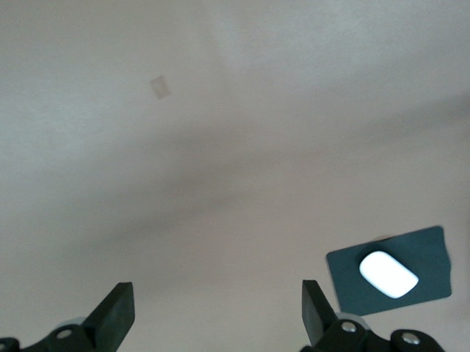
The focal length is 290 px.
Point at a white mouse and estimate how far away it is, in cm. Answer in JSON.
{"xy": [388, 273], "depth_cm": 49.5}
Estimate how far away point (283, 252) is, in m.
0.51
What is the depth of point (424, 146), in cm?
43.7
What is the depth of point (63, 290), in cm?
56.3
